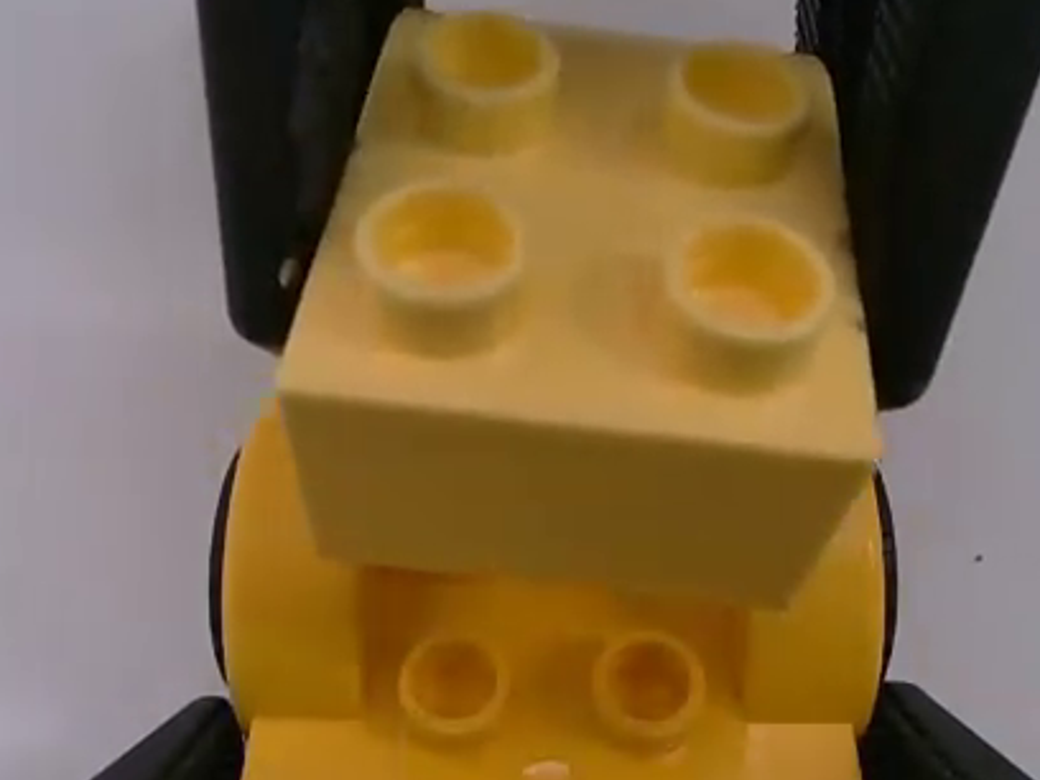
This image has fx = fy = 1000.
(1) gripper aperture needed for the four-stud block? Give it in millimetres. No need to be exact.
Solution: Probably around 31mm.
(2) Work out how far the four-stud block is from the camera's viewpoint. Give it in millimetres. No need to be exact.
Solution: Roughly 57mm.
